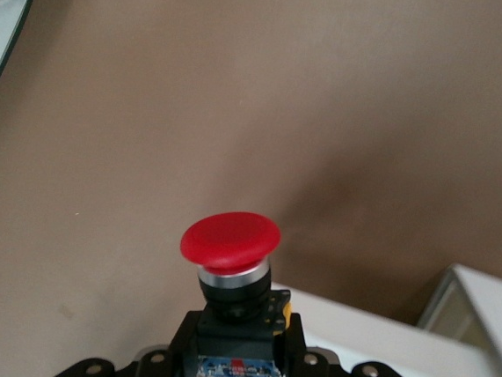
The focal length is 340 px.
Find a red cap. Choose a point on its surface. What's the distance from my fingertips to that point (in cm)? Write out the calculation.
Where the fingertips would meet: at (245, 333), depth ≈ 16.4 cm
Red cap: at (229, 243), depth ≈ 12.7 cm
Ahead = object depth - fingertip depth = 12.7 - 16.4 = -3.7 cm
Right of the fingertips ≈ -0.4 cm
Down from the fingertips ≈ -4.7 cm
Straight-line distance = sqrt(ahead^2 + right^2 + down^2) = sqrt((-3.7)^2 + (-0.4)^2 + (-4.7)^2) = 6.0 cm
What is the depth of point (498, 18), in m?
0.328
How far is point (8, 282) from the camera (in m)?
0.630
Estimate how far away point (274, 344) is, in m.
0.135
